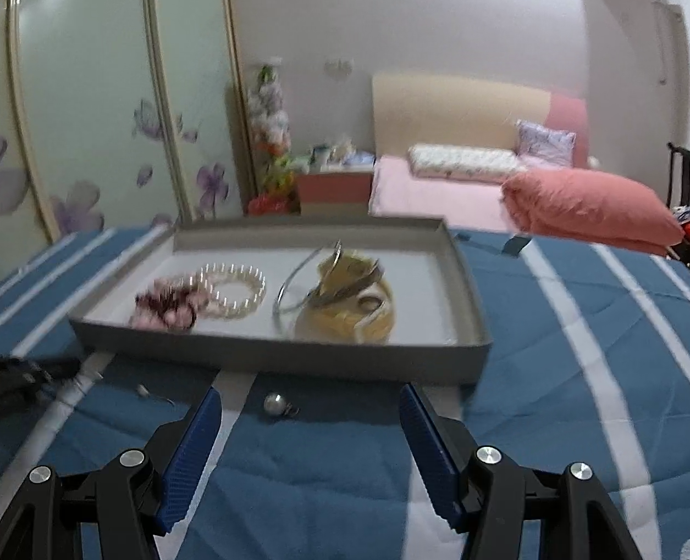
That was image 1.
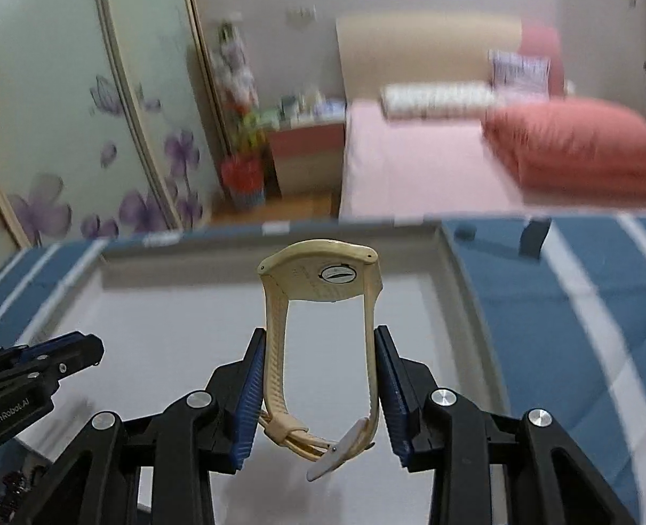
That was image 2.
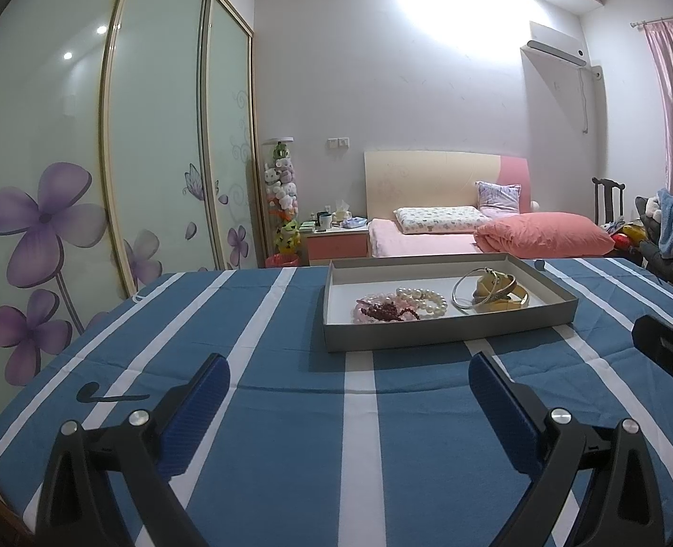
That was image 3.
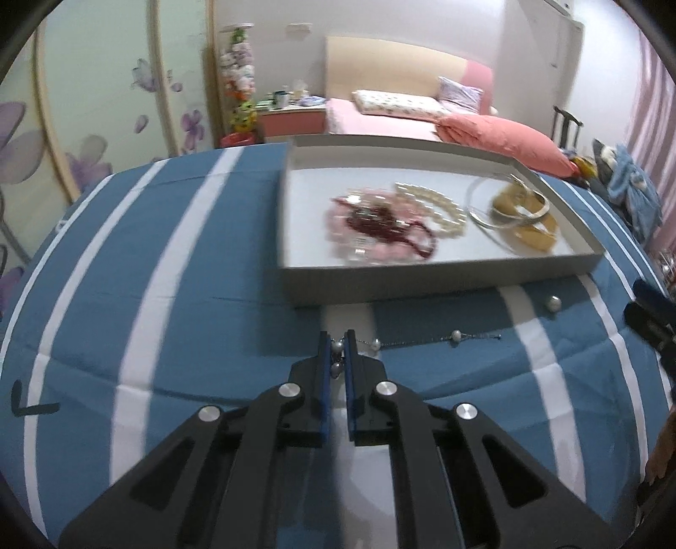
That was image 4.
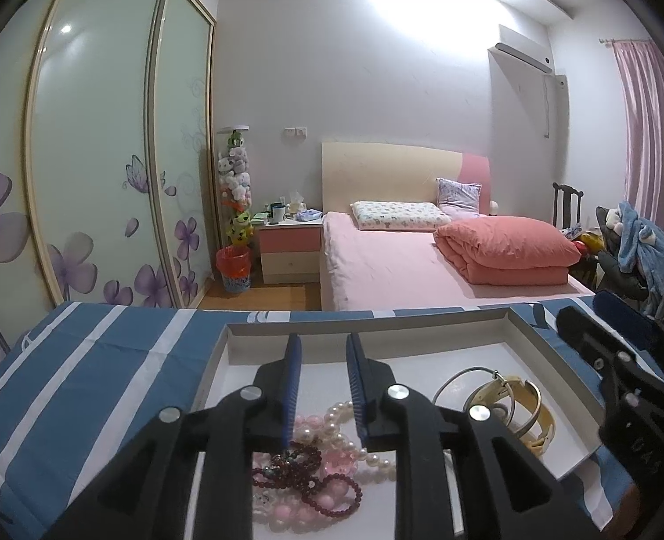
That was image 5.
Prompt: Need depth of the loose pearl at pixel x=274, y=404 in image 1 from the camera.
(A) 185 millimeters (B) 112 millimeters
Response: A

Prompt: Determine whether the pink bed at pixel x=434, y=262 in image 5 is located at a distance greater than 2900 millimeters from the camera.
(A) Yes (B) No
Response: B

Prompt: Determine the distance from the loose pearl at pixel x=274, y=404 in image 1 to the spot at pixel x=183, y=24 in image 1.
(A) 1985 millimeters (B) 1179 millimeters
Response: A

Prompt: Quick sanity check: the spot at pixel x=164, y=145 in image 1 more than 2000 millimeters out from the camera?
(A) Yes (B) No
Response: B

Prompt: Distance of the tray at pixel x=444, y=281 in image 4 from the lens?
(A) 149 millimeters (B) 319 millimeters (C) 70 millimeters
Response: A

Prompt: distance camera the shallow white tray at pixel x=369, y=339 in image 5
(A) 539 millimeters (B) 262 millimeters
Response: B

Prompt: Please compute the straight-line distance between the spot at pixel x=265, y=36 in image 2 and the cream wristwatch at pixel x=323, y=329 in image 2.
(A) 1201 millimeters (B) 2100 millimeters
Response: B

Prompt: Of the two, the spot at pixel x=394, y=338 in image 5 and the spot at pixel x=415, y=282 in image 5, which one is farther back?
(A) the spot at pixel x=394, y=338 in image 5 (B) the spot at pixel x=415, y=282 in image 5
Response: B

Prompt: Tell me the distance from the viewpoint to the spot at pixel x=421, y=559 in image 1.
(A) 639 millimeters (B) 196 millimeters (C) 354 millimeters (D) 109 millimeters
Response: D

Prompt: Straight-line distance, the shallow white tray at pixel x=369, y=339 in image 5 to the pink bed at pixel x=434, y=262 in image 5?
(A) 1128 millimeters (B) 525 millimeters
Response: A

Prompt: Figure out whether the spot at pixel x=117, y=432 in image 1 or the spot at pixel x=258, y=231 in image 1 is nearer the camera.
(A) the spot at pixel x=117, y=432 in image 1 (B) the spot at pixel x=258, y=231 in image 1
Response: A

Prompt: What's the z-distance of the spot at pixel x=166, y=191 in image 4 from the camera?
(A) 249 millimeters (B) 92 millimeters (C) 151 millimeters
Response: A

